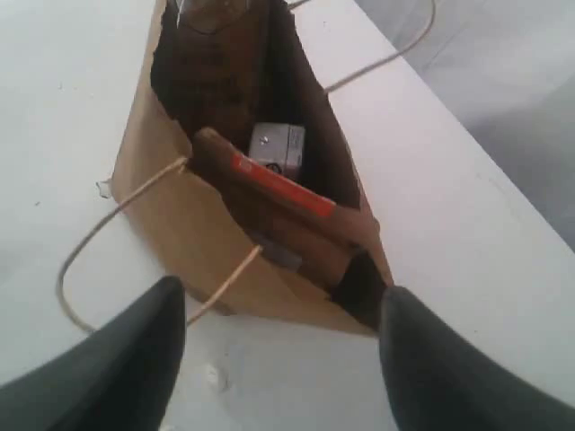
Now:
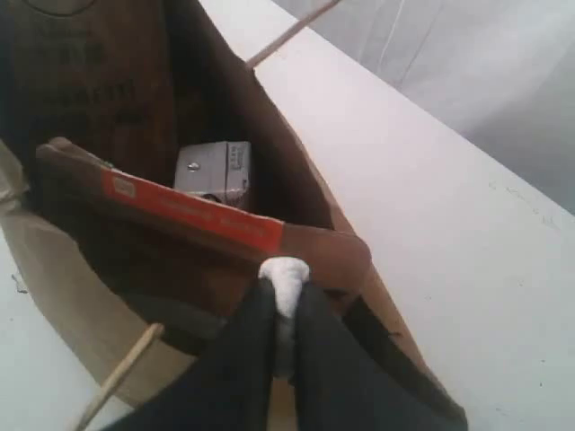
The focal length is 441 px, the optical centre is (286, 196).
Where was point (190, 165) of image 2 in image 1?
[262, 138]
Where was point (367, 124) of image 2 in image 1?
[389, 106]
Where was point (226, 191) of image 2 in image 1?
[286, 162]
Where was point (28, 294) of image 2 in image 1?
[110, 199]
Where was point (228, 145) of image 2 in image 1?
[290, 128]
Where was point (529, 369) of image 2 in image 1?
[473, 321]
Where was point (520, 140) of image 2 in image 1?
[515, 141]
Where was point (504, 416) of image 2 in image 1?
hidden
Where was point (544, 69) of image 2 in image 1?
[547, 86]
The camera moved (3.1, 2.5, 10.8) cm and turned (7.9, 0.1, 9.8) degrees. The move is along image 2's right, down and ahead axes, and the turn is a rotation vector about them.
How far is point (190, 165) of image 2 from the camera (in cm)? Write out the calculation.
Same point in image 1: (262, 138)
Lens distortion: small
Corrected for the turn = (262, 138) rotated by (-7.9, -0.1, -9.8) degrees = (257, 204)
Shift in x = 257 - 190 = 67 px
Pixels from centre = 257 - 286 = -29 px
Depth = (focal length · move right - pixels from centre · move ahead) / shift = (441 · 3.1 - (-29) · 10.8) / 67 = (1367.1 - (-313.2)) / 67 = 1680.3 / 67 = 25.1 cm
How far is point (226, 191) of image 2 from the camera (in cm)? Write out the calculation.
Same point in image 1: (286, 162)
Lens distortion: small
Corrected for the turn = (286, 162) rotated by (-7.9, -0.1, -9.8) degrees = (285, 223)
Shift in x = 285 - 226 = 59 px
Pixels from centre = 285 - 286 = -1 px
Depth = (focal length · move right - pixels from centre · move ahead) / shift = (441 · 3.1 - (-1) · 10.8) / 59 = (1367.1 - (-10.8)) / 59 = 1377.9 / 59 = 23.4 cm
